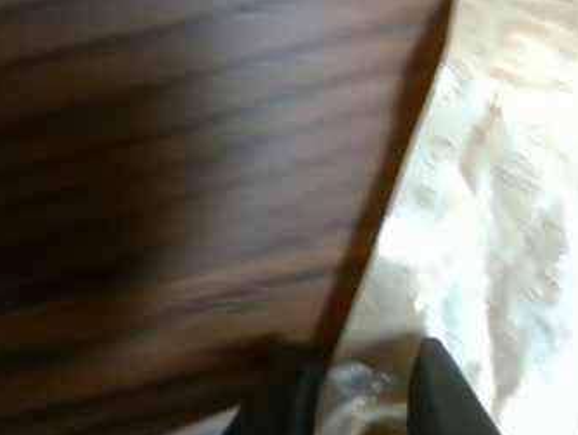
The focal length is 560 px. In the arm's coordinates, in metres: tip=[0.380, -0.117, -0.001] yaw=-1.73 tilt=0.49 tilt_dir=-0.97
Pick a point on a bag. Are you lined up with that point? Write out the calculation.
Bag: at (561, 205)
Spot straight below the gripper: (348, 370)
Offset right in the image ≈ 0.037 m
Offset up in the image ≈ 0.027 m
Image right, in the arm's axes = (cos(yaw), sin(yaw)) = (cos(-1.73), sin(-1.73)) = (-0.159, -0.987)
Image up, in the arm's axes = (-sin(yaw), cos(yaw)) = (0.987, -0.159)
Move = offset right · image right + offset up · image up = 0.037 · (-0.159, -0.987) + 0.027 · (0.987, -0.159) = (0.021, -0.041) m
Goal = tip + move = (0.380, -0.117) + (0.021, -0.041) = (0.401, -0.158) m
Distance to move = √(0.021² + (-0.041)²) = 0.046 m
Lined up (within 0.02 m)? 0.046 ≥ 0.02, so no
